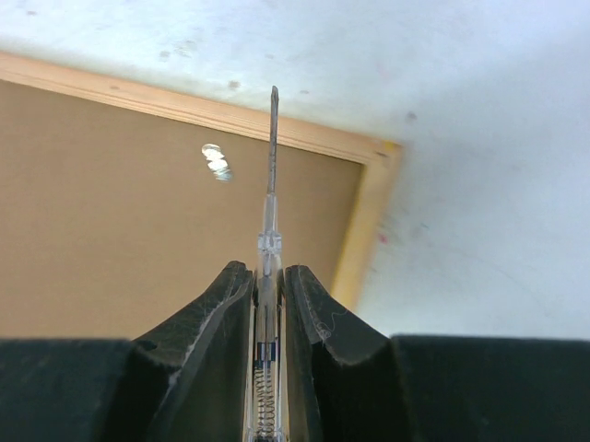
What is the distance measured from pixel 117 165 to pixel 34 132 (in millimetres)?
56

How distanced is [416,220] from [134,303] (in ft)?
0.64

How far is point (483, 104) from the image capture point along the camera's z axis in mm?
233

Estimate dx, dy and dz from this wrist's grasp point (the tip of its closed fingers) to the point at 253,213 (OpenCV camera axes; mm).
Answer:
(-16, -23, 104)

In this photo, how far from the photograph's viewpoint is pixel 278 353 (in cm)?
10.8

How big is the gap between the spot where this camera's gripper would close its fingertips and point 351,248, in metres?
0.11

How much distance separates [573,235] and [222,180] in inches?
8.48

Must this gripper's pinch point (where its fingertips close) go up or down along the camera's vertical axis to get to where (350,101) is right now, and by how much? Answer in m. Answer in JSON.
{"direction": "up", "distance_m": 0.088}

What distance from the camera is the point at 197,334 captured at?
0.08 m

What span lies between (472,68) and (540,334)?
0.17 m

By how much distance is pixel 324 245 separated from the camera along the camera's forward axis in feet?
0.83

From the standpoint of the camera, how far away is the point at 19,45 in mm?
237

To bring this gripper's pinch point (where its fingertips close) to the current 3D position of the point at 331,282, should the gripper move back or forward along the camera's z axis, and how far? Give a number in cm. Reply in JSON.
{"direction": "forward", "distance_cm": 10.8}

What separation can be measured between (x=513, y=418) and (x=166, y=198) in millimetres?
245

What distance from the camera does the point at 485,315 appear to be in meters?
0.26

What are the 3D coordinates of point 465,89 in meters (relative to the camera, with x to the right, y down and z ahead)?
(0.097, -0.075, 0.232)

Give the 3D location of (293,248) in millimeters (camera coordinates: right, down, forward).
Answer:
(-1, 17, 255)

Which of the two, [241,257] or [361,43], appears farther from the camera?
[241,257]

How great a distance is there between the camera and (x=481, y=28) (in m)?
0.23

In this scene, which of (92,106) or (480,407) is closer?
(480,407)

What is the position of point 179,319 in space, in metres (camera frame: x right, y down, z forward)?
(-0.026, 0.022, 0.087)

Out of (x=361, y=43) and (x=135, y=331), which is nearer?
(x=361, y=43)

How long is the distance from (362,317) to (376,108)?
0.13m

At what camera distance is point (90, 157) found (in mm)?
247

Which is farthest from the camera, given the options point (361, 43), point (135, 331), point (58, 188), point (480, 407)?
point (135, 331)

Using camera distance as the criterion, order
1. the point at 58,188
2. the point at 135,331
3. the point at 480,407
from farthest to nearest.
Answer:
the point at 135,331 > the point at 58,188 > the point at 480,407

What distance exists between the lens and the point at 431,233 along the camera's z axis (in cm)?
25.0
